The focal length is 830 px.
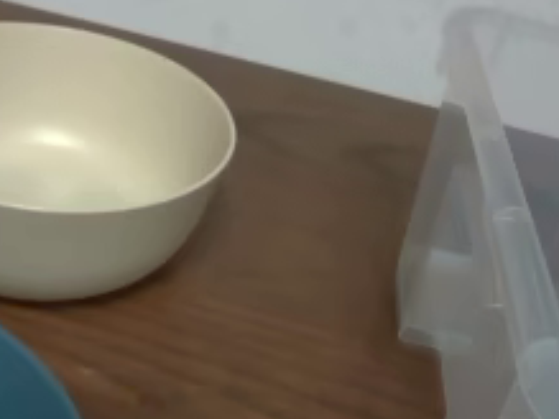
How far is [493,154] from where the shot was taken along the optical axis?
25.3 centimetres

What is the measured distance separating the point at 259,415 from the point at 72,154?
0.601ft

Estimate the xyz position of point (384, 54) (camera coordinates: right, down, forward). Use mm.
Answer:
(75, -111, 597)

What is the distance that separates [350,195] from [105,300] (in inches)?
6.92

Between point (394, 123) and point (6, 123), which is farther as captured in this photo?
point (394, 123)

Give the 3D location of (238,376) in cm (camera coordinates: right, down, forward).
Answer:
(-1.7, 6.9, 34.3)

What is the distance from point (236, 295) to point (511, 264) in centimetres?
19.8

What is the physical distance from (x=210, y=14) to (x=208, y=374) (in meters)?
0.326

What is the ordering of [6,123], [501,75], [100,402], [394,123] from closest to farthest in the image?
[100,402]
[501,75]
[6,123]
[394,123]

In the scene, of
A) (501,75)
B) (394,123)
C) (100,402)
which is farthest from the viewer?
(394,123)

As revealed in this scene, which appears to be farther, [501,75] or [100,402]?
[501,75]

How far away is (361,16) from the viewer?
584 millimetres

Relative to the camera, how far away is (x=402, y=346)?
1.260 ft

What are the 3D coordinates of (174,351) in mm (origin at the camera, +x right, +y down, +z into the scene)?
(-44, 59, 346)

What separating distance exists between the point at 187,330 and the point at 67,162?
5.04 inches

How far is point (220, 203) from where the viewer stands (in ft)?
1.459

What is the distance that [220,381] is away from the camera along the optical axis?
1.109ft

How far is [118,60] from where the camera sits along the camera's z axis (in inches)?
16.76

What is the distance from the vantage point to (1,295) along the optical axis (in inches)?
13.59

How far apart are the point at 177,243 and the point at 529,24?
0.617 feet

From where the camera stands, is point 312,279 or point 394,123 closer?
point 312,279

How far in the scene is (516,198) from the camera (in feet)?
0.767

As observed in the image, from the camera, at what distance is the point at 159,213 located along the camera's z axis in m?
0.333
